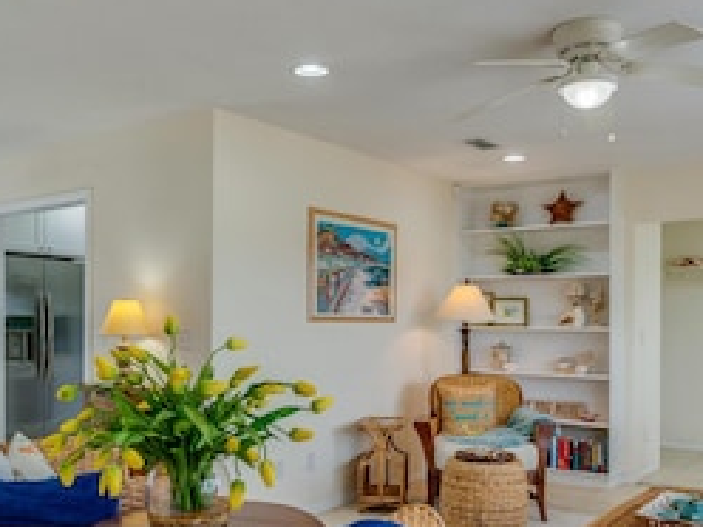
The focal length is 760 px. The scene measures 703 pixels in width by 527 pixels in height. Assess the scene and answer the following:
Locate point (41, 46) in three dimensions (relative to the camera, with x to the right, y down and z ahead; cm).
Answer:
(-133, -91, 343)

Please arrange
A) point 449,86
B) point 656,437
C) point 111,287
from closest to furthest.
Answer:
point 449,86 < point 111,287 < point 656,437

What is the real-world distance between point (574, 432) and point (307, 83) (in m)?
3.67

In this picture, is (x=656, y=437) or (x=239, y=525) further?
(x=656, y=437)

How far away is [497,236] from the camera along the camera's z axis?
647 centimetres

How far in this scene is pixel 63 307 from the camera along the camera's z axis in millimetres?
6046

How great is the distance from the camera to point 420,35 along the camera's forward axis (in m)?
3.19

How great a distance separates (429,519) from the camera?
1.62m

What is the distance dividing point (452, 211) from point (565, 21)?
3.46 m

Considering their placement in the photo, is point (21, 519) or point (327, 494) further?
point (327, 494)

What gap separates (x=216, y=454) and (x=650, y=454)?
540 cm

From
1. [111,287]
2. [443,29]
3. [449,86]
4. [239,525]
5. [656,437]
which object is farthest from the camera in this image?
[656,437]

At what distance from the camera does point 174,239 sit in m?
4.47

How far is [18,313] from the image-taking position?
19.2 ft

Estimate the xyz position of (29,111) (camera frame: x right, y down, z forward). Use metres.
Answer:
(-1.82, -0.84, 4.49)

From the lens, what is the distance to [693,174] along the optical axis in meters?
5.63

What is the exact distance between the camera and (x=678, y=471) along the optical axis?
6.13m

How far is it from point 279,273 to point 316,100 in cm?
109

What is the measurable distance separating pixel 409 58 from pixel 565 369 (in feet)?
11.3

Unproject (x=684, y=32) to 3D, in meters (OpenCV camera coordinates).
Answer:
(1.12, -0.75, 2.59)

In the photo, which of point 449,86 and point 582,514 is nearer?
point 449,86

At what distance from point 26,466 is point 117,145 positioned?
2.97m

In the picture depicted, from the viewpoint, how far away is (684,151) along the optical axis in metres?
5.24
